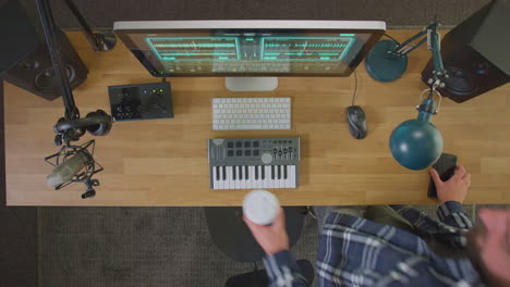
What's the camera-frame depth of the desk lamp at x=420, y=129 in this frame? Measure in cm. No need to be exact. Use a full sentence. The desk lamp at x=420, y=129 lies at roughly 101cm from the camera.
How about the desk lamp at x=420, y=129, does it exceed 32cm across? Nope
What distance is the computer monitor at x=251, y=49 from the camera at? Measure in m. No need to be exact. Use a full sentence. The z-distance from the camera to the computer monitor at x=251, y=49 is 1.11m.
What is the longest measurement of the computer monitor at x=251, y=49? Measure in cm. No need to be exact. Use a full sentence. The length of the computer monitor at x=251, y=49 is about 70cm.
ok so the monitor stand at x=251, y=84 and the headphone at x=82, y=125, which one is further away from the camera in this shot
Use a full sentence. Measured from the camera, the farther of the monitor stand at x=251, y=84 and the headphone at x=82, y=125 is the monitor stand.
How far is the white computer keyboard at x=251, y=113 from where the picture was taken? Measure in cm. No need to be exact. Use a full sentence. The white computer keyboard at x=251, y=113 has a depth from the camera of 138cm.
